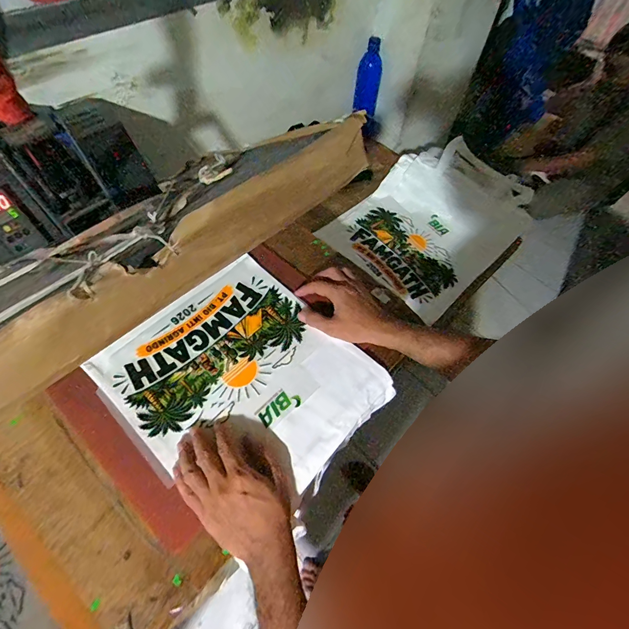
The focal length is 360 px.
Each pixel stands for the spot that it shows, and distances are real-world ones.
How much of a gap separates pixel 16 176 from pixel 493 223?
930 mm

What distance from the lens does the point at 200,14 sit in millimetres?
628

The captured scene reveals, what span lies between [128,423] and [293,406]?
0.217m

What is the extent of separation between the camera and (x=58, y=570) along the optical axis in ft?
1.298

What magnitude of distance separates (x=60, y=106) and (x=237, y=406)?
559 mm

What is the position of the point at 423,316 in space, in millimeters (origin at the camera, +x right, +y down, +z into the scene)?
(230, 5, 752)

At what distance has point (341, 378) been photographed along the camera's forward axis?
1.667ft

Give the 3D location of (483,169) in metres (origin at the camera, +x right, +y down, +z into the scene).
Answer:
(0.434, -0.371, 0.915)

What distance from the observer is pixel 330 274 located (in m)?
0.554

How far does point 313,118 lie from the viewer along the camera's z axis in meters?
0.987

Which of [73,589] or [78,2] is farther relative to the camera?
[78,2]

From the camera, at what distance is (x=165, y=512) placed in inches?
16.91

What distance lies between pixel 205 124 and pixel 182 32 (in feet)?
0.534

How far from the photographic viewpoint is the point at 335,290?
1.720ft

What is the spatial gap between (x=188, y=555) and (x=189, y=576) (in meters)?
0.020

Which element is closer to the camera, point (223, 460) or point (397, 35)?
point (223, 460)

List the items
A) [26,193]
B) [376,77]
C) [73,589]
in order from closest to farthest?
[73,589] < [26,193] < [376,77]

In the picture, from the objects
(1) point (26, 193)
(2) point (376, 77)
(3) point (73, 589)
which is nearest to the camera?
(3) point (73, 589)

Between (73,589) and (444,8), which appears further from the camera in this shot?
(444,8)

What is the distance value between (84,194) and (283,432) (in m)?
0.458

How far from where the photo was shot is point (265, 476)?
0.411 meters

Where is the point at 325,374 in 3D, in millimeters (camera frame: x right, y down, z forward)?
(15, 86, 509)

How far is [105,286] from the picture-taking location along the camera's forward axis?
219 mm
